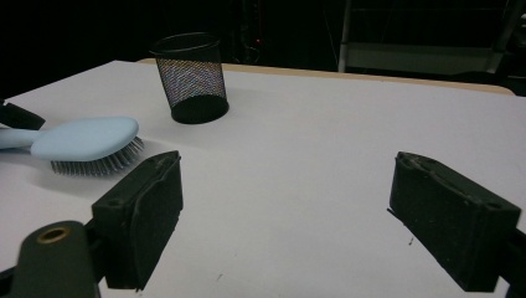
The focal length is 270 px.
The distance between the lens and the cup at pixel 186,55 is 30.9 cm.
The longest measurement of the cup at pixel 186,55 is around 12.5 cm.
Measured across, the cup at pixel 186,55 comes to 7.6 cm.
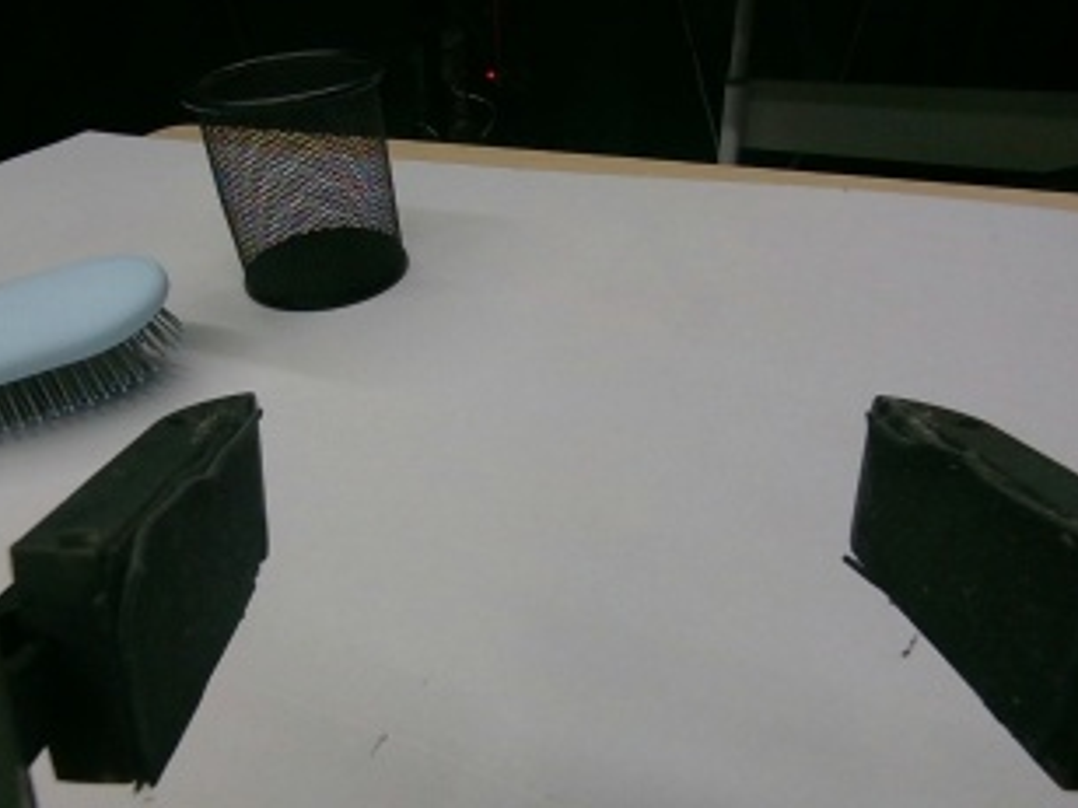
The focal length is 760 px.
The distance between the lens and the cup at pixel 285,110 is 30.5 cm.
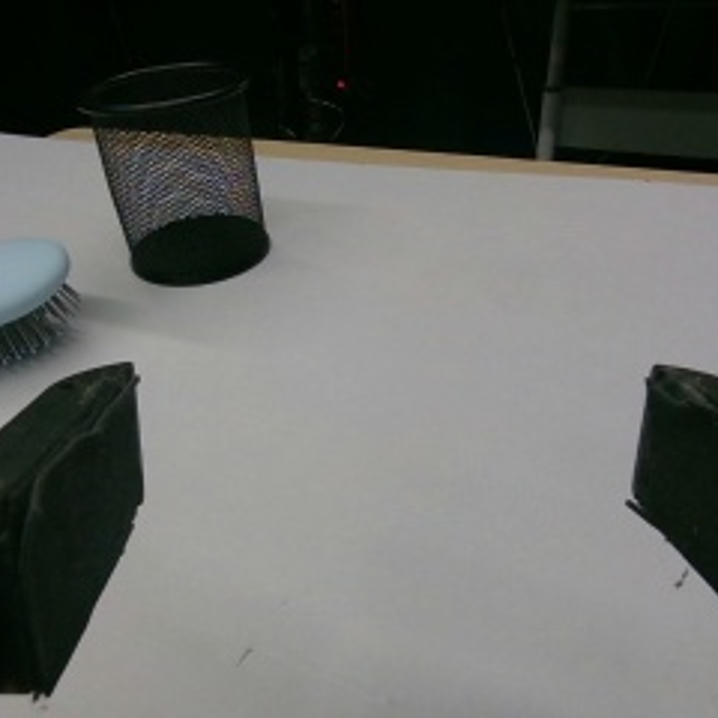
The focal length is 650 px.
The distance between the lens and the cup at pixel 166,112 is 30.4 cm.
